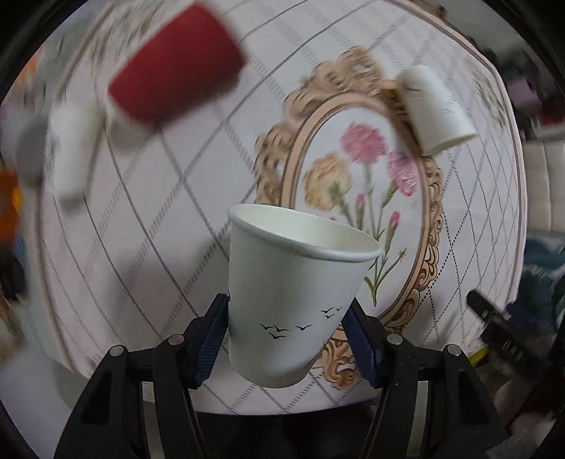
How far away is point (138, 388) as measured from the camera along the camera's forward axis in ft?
0.180

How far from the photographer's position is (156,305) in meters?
0.180

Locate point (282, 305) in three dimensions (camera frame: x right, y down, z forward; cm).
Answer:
(-0.1, 2.5, 7.9)

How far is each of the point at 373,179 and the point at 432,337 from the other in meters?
0.231

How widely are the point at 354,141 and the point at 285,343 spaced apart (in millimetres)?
181

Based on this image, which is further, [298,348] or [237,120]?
[237,120]

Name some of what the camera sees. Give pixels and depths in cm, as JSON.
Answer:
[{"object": "table", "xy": [177, 197], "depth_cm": 17.2}]

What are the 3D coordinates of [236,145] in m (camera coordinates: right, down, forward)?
(-0.041, -0.080, 0.173)

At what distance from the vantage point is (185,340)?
0.238ft

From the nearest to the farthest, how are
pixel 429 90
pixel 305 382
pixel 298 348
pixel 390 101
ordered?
pixel 298 348 < pixel 429 90 < pixel 390 101 < pixel 305 382

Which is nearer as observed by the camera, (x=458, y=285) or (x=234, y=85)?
(x=234, y=85)

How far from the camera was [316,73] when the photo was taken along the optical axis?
171 millimetres

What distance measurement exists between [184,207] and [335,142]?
0.486 ft

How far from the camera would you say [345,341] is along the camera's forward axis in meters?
0.207

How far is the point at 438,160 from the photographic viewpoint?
0.198m

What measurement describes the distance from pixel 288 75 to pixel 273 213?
150 millimetres

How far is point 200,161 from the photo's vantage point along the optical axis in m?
0.170

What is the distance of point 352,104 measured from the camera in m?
0.179
